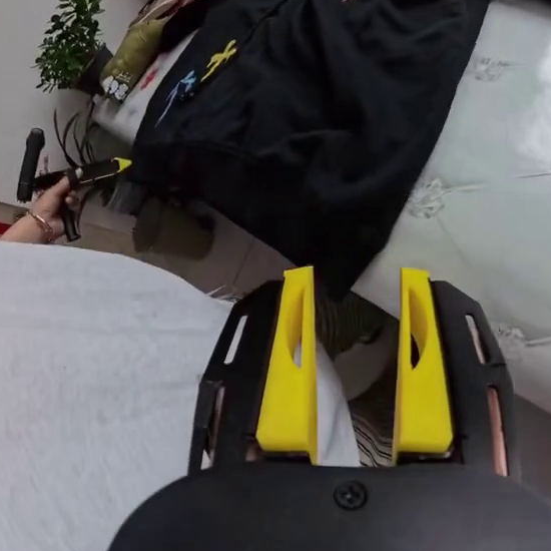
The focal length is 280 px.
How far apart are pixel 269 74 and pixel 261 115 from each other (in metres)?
0.079

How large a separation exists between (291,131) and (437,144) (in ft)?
0.515

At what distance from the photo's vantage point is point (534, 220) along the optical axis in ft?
0.481

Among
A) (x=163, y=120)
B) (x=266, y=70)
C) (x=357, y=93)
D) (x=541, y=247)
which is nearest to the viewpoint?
(x=541, y=247)

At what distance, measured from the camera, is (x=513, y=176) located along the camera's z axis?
0.520ft

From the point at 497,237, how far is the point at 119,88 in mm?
1151

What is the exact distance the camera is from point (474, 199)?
0.586 ft

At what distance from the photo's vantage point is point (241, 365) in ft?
0.266

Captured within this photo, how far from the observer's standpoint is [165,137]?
47.5cm

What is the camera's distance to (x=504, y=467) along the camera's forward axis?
0.039 m

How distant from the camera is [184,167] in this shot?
1.420 ft

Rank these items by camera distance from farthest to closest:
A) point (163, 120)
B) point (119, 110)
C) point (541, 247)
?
point (119, 110) → point (163, 120) → point (541, 247)

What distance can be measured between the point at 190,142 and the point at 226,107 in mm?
78

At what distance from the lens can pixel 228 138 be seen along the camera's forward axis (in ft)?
1.161

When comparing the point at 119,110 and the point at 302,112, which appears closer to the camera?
the point at 302,112

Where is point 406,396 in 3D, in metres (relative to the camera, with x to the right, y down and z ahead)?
(0.032, 0.031, 0.061)

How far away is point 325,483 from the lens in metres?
0.045

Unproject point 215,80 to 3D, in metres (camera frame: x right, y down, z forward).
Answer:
(-0.118, -0.329, 0.419)

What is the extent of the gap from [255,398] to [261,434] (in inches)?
0.41

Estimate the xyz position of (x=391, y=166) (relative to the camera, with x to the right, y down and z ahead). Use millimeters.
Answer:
(95, -94, 214)

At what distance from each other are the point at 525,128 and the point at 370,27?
22.7cm

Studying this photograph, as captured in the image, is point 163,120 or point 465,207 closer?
point 465,207

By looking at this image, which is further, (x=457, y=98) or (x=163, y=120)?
(x=163, y=120)
